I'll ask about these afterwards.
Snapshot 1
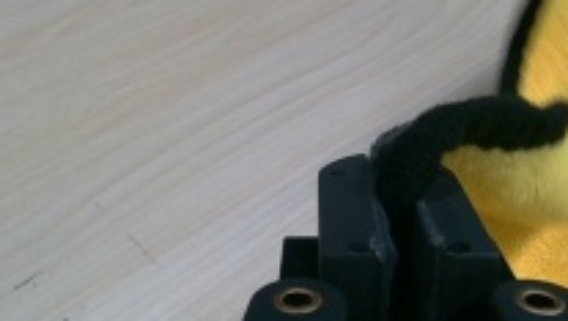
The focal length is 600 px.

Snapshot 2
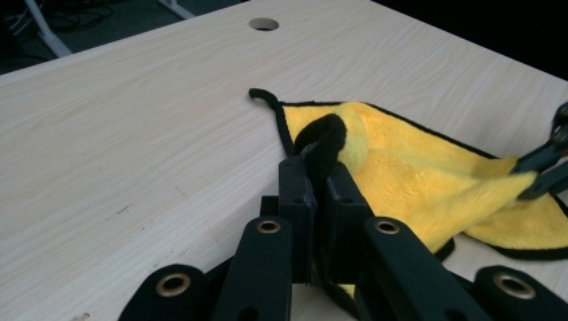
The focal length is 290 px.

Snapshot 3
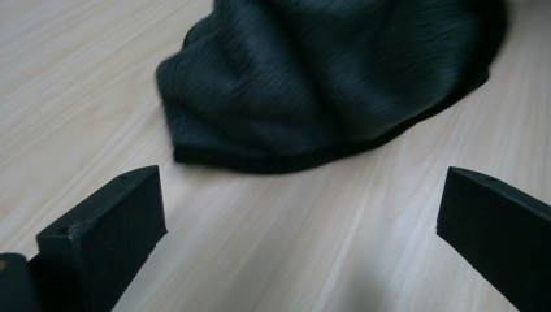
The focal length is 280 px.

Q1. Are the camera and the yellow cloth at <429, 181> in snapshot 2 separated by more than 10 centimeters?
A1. yes

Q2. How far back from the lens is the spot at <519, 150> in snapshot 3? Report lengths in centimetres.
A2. ~16.2 centimeters

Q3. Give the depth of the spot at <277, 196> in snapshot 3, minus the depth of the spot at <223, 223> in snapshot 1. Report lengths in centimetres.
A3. -13.2 centimeters

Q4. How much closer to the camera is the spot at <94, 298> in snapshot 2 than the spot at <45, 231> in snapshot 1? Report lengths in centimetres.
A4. 7.9 centimeters

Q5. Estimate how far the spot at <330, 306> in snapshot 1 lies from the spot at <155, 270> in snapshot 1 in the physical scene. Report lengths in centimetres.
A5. ~20.3 centimeters

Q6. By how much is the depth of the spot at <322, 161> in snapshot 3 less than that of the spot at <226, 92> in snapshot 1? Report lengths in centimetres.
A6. 18.3 centimeters

